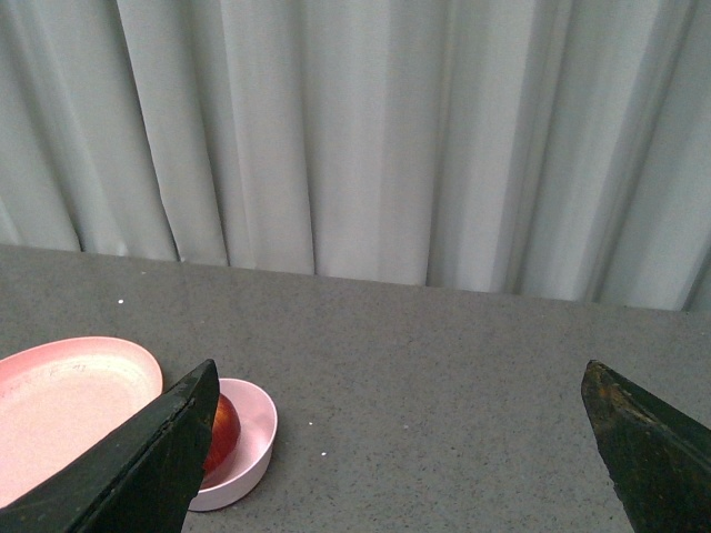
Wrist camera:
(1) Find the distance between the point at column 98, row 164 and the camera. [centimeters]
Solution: approx. 64 cm
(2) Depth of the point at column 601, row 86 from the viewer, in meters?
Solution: approx. 0.53 m
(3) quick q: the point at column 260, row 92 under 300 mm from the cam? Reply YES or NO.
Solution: NO
